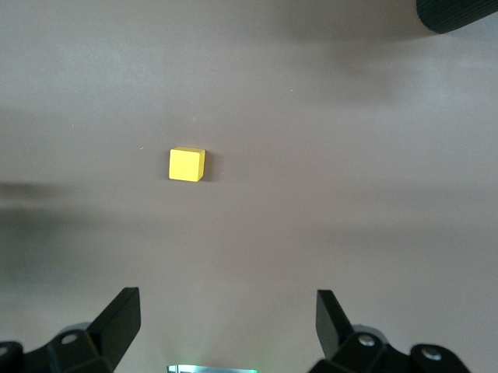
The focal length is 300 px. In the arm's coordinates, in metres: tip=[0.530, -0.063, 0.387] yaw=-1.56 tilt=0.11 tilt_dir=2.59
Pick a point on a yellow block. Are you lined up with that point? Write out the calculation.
Yellow block: pixel (187, 164)
Where the gripper would land: (256, 175)
Gap right in the image ≈ -0.111 m
Gap up in the image ≈ 0.027 m
Image right, in the arm's axes = (cos(yaw), sin(yaw)) = (cos(-1.56), sin(-1.56)) = (0.011, -1.000)
Image up, in the arm's axes = (-sin(yaw), cos(yaw)) = (1.000, 0.011)
Move = gap right × image right + gap up × image up = -0.111 × (0.011, -1.000) + 0.027 × (1.000, 0.011) = (0.026, 0.111) m
Target = tip + move = (0.530, -0.063) + (0.026, 0.111) = (0.556, 0.048) m
Distance to move = √(0.026² + 0.111²) = 0.114 m
Lined up (within 0.02 m)? 0.114 ≥ 0.02, so no
